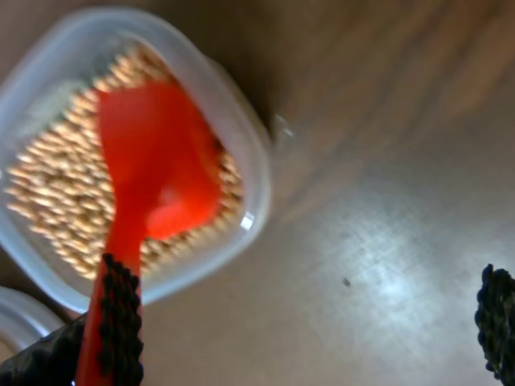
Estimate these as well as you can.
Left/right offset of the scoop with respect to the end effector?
6.0 cm to the left
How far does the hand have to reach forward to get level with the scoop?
approx. 7.7 cm
